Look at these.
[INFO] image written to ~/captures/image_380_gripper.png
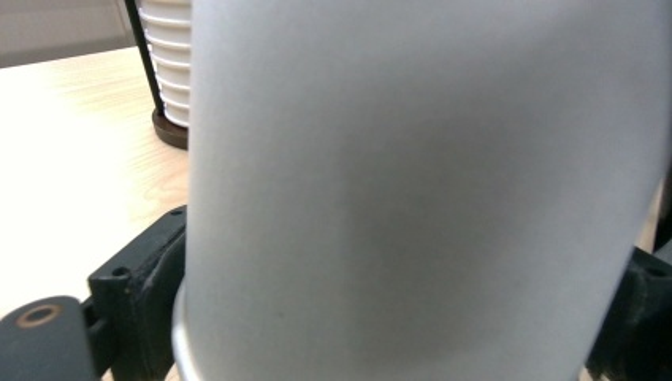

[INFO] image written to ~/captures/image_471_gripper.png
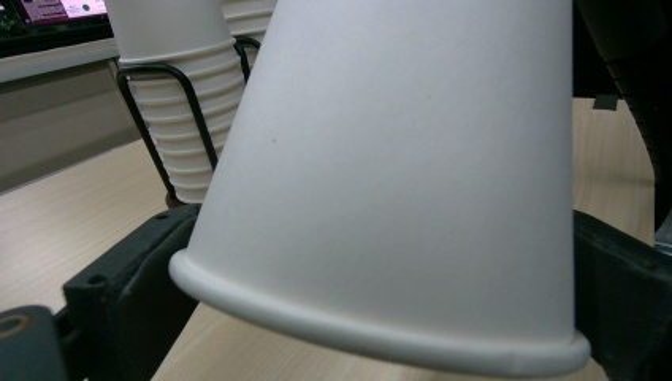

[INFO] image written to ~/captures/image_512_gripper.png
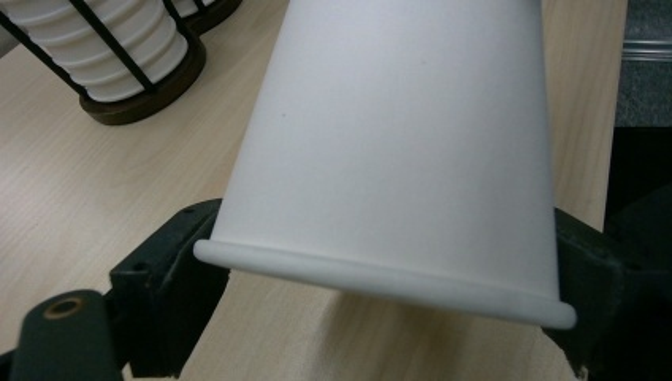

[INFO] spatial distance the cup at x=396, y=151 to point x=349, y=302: 10.1 cm.
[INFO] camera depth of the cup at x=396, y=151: 5.7 cm.
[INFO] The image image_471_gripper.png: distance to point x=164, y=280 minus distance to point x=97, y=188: -32.6 cm.
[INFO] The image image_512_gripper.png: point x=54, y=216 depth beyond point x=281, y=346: 8.2 cm.
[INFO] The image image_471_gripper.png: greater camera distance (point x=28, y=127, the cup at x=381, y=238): Point x=28, y=127.
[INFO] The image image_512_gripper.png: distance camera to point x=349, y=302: 14.3 cm.
